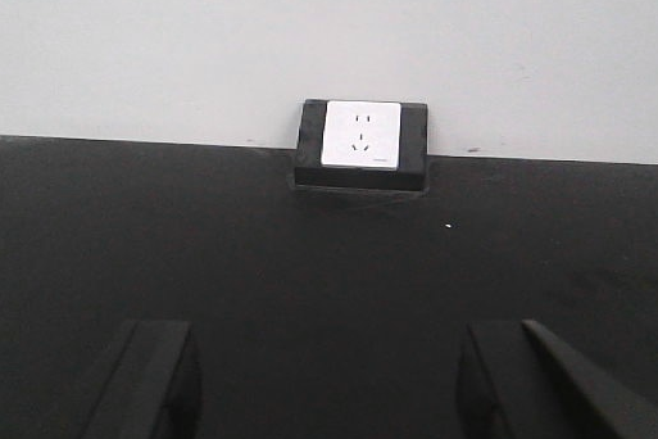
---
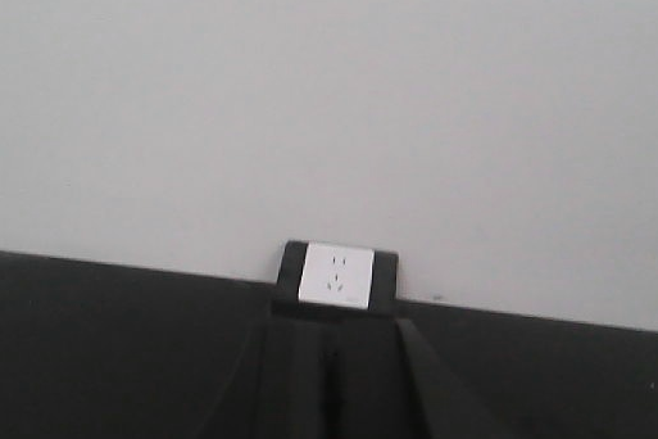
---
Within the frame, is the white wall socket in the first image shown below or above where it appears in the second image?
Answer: above
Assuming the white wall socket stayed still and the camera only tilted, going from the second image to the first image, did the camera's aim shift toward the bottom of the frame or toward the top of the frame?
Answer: toward the bottom of the frame
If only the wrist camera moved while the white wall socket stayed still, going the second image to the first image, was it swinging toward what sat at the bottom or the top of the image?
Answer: the bottom
